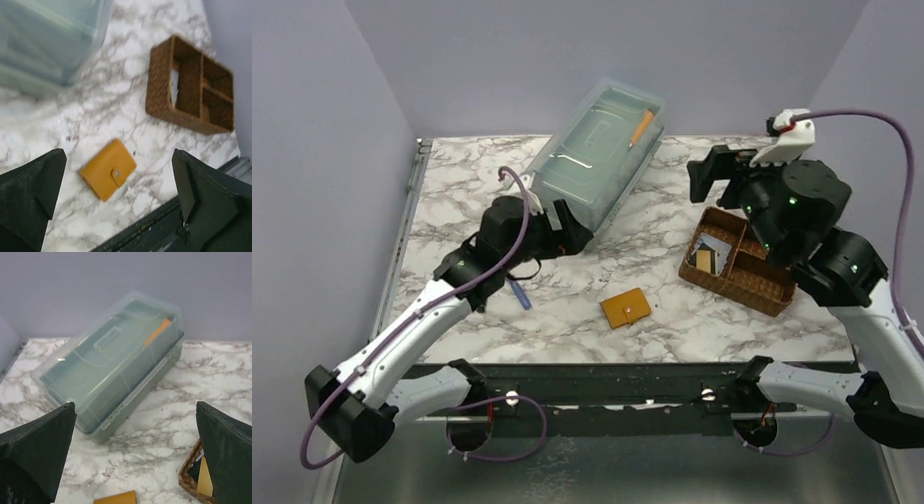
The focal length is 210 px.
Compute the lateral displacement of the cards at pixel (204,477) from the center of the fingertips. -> 156 millimetres to the right
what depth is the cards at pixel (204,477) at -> 496 millimetres
